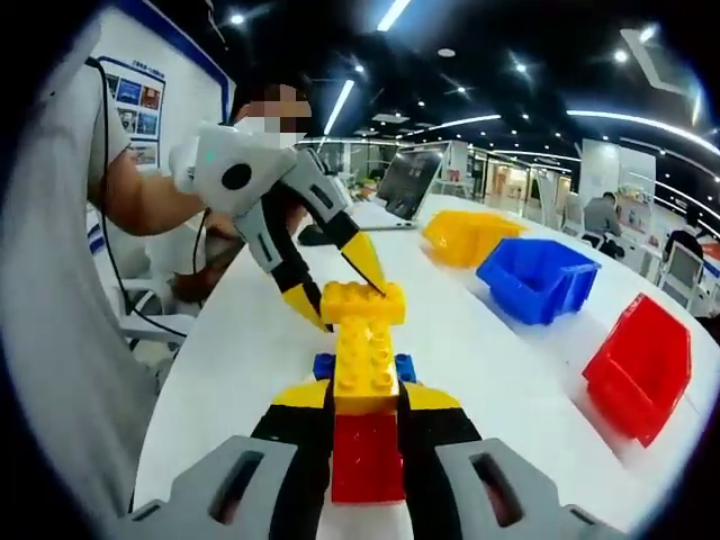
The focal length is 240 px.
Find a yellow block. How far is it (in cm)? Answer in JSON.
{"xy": [366, 388], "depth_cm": 9.9}
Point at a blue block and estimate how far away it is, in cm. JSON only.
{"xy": [323, 366], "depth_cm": 12.7}
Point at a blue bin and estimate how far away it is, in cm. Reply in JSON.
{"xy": [541, 280], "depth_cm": 31.6}
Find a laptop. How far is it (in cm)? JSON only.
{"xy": [403, 190], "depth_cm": 68.7}
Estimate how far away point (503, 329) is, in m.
0.232
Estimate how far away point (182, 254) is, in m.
0.447
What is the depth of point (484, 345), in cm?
21.0
